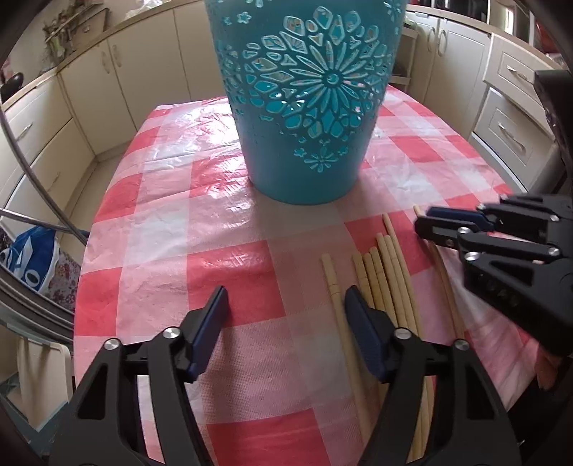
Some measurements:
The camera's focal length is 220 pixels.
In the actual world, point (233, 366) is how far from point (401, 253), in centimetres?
That's roughly 13 cm.
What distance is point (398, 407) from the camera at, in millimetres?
About 40 mm from the camera.
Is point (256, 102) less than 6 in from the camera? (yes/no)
Yes.
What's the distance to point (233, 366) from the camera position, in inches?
Estimated at 4 in.
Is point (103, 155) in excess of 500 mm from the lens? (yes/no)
Yes.
